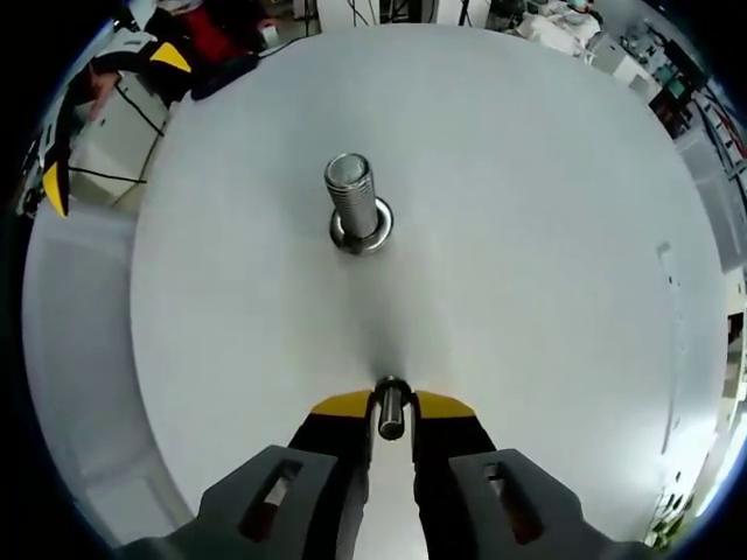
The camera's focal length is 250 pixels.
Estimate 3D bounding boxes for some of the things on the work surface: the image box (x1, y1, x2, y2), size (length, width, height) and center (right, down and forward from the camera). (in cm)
silver metal bolt: [324, 153, 393, 254]; [3.6, 2.5, 6.8]; [-0.7, -3.1, 12.1] cm

